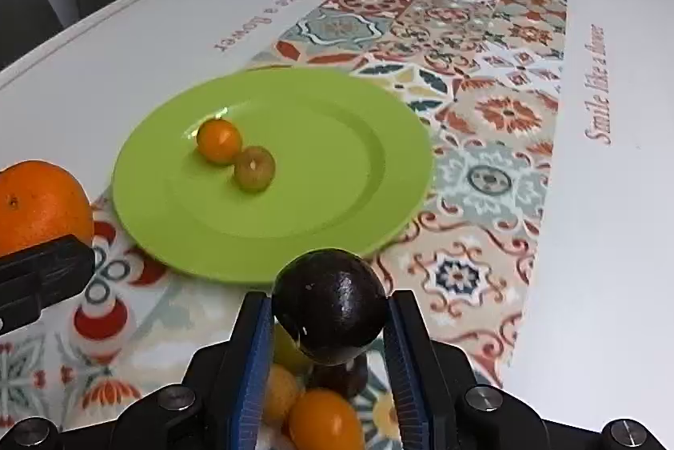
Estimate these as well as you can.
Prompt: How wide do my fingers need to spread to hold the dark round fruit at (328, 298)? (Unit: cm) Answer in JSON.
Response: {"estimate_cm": 2.5}

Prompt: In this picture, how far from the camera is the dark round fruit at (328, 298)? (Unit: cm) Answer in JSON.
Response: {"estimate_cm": 11.0}

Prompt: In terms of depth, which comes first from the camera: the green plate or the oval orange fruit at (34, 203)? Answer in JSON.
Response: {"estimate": "oval orange fruit"}

